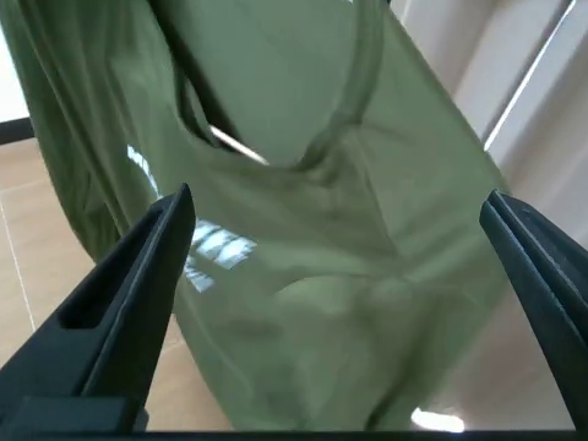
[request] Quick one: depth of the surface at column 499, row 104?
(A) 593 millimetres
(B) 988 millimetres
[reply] A
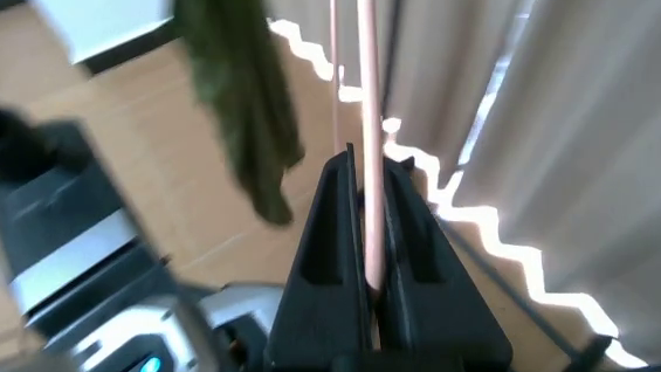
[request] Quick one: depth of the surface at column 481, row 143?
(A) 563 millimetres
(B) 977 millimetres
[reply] B
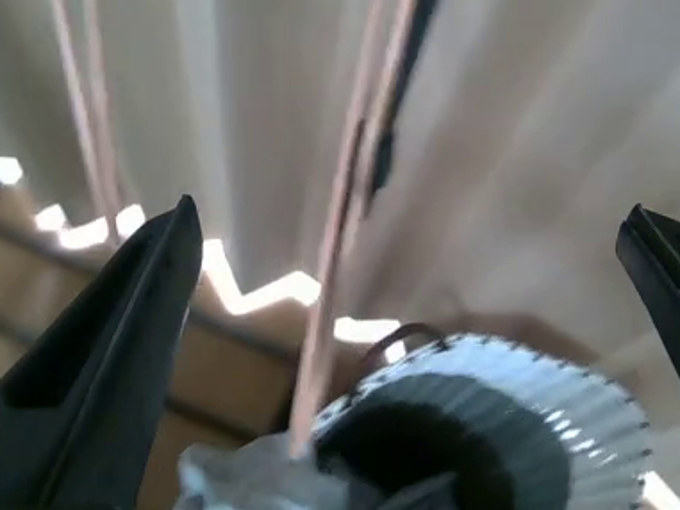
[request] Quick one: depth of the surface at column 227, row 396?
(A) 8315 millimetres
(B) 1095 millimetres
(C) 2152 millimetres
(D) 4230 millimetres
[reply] B
